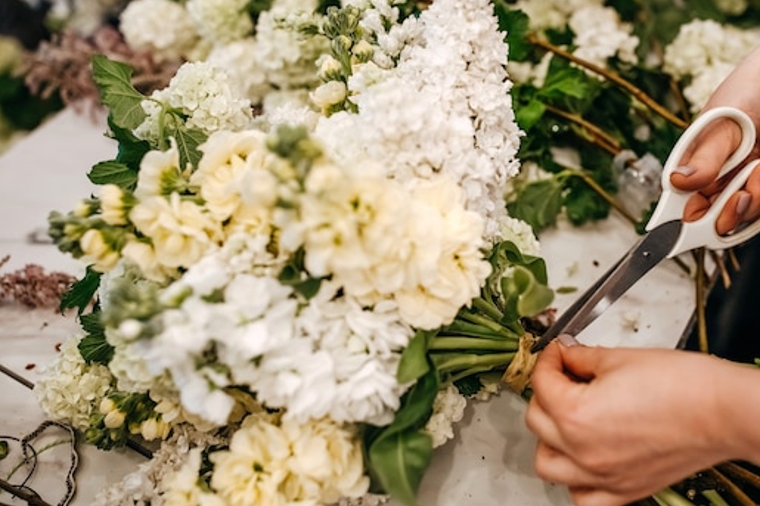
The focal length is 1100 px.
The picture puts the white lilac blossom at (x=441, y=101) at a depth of 53 centimetres.
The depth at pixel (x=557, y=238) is 69 centimetres.
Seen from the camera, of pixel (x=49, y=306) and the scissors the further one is pixel (x=49, y=306).
